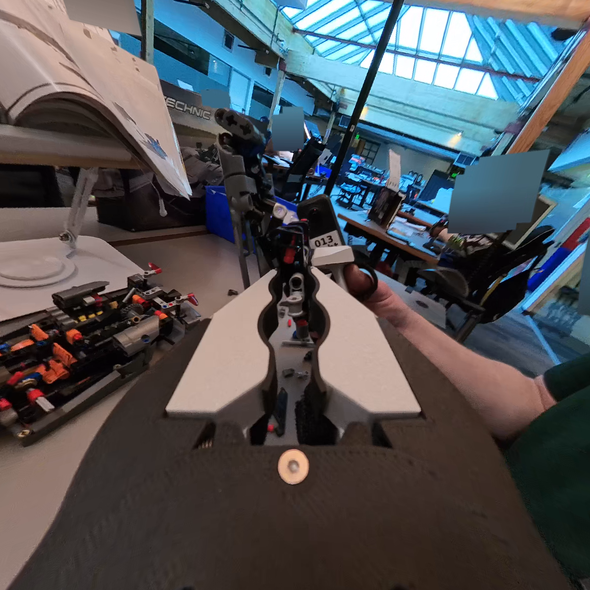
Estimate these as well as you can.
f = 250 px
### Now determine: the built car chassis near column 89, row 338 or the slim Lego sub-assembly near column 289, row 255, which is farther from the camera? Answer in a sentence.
Comparing how far the built car chassis near column 89, row 338 and the slim Lego sub-assembly near column 289, row 255 are from the camera, the farther is the built car chassis.

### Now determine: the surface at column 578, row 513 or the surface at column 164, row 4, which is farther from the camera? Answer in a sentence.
Comparing how far the surface at column 578, row 513 and the surface at column 164, row 4 are from the camera, the farther is the surface at column 164, row 4.

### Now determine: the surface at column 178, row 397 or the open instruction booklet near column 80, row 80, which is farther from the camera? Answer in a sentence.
Comparing how far the surface at column 178, row 397 and the open instruction booklet near column 80, row 80 are from the camera, the farther is the open instruction booklet near column 80, row 80.

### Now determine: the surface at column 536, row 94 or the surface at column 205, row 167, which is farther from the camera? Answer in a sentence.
Comparing how far the surface at column 536, row 94 and the surface at column 205, row 167 are from the camera, the farther is the surface at column 536, row 94.

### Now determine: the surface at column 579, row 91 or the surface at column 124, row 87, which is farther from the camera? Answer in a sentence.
Comparing how far the surface at column 579, row 91 and the surface at column 124, row 87 are from the camera, the farther is the surface at column 579, row 91.

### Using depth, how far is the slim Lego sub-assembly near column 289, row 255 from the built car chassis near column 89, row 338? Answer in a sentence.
Taking depth into account, the slim Lego sub-assembly near column 289, row 255 and the built car chassis near column 89, row 338 are 9.0 inches apart.

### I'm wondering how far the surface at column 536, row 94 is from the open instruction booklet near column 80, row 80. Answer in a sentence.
Measured in 3D, the distance from the open instruction booklet near column 80, row 80 to the surface at column 536, row 94 is 246.5 inches.

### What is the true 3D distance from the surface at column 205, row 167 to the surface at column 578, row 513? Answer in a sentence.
The surface at column 578, row 513 lies at a distance from the surface at column 205, row 167 of about 28.8 inches.

